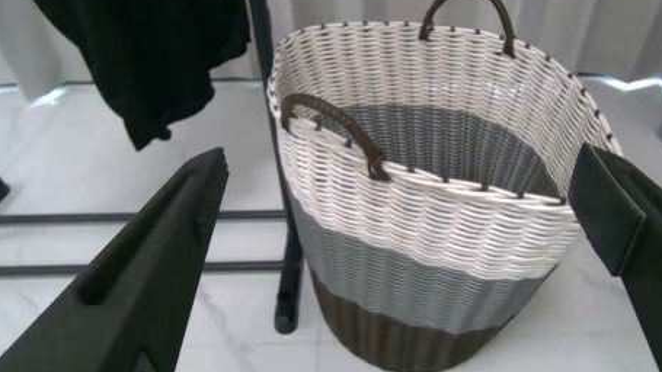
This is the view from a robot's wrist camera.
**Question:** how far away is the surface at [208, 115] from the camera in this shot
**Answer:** 1376 mm

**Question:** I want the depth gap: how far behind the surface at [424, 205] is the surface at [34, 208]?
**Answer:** 636 mm

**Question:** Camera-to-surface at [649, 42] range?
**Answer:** 1263 mm

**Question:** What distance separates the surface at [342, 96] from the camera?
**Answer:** 830 mm

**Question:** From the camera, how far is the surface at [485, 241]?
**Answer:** 499 mm

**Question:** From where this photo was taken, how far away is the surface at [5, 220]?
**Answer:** 1082 mm

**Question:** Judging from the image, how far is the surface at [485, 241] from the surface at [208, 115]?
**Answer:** 1050 mm

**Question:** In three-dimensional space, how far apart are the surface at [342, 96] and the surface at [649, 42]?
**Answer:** 1020 mm

